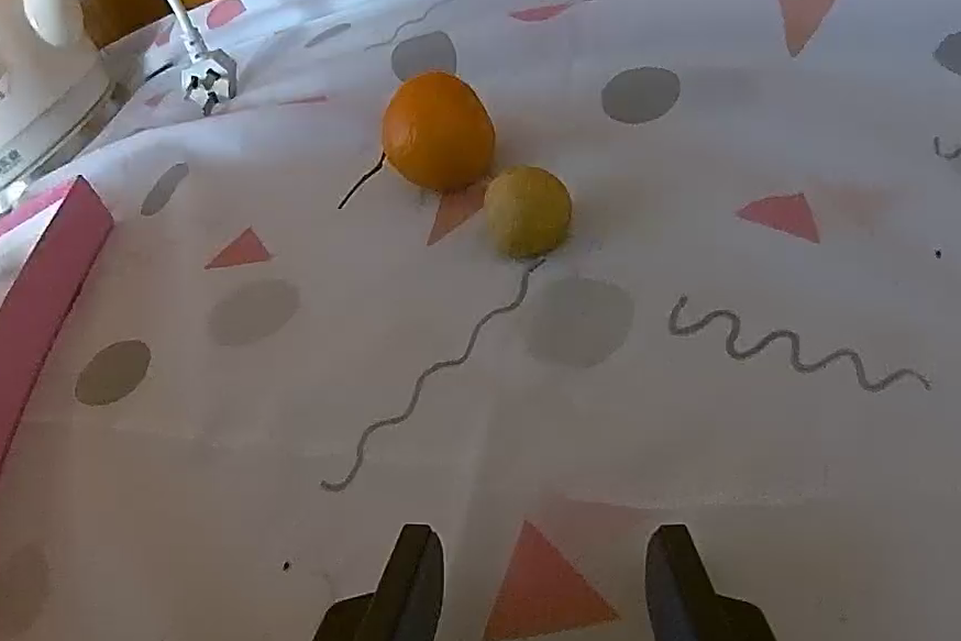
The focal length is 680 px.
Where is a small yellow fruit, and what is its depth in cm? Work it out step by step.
Location: (523, 201)
Opposite edges: (518, 168), (539, 254)
Span in the image = √((539 − 518)² + (254 − 168)²) = 89 px
Actual span ≈ 2.6 cm
Depth = focal length × actual span ÷ span in the image = 680 × 2.6 ÷ 89 = 19.9 cm
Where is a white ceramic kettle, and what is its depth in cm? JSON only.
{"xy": [4, 78], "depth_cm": 32.1}
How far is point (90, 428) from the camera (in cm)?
18.5
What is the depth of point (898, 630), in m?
0.108
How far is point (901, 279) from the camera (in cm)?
16.3
